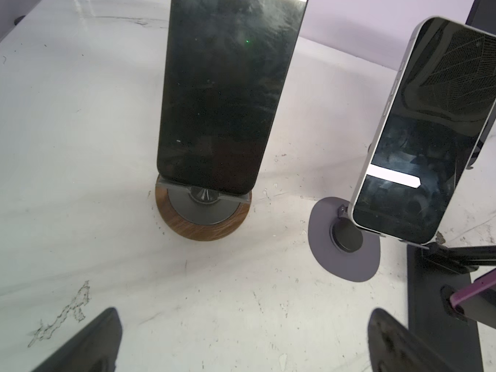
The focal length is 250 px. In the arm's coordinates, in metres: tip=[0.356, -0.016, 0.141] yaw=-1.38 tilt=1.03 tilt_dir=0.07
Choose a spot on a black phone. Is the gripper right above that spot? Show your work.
Black phone: at (449, 82)
Spot straight below the gripper: (211, 335)
Gap right in the picture ≈ 0.143 m
Gap up in the picture ≈ 0.141 m
Picture right, in the arm's axes = (cos(yaw), sin(yaw)) = (cos(-1.38), sin(-1.38)) = (0.190, -0.982)
Picture up, in the arm's axes = (-sin(yaw), cos(yaw)) = (0.982, 0.190)
Move = gap right · picture right + gap up · picture up = 0.143 · (0.190, -0.982) + 0.141 · (0.982, 0.190) = (0.166, -0.114) m
New position = tip + move = (0.356, -0.016) + (0.166, -0.114) = (0.522, -0.130) m
Length of the move = √(0.166² + (-0.114)²) = 0.201 m
Lined up (within 0.02 m)? 0.201 ≥ 0.02, so no
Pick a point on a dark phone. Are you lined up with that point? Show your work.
Dark phone: at (237, 10)
Spot straight below the gripper: (211, 335)
Gap right in the picture ≈ -0.012 m (measured parallel to the ground, though from here the point appears right of the landing spot)
Gap up in the picture ≈ 0.139 m
Picture right, in the arm's axes = (cos(yaw), sin(yaw)) = (cos(-1.38), sin(-1.38)) = (0.190, -0.982)
Picture up, in the arm's axes = (-sin(yaw), cos(yaw)) = (0.982, 0.190)
Move = gap right · picture right + gap up · picture up = -0.012 · (0.190, -0.982) + 0.139 · (0.982, 0.190) = (0.134, 0.038) m
New position = tip + move = (0.356, -0.016) + (0.134, 0.038) = (0.490, 0.022) m
Length of the move = √(0.134² + 0.038²) = 0.139 m
Lined up (within 0.02 m)? 0.139 ≥ 0.02, so no
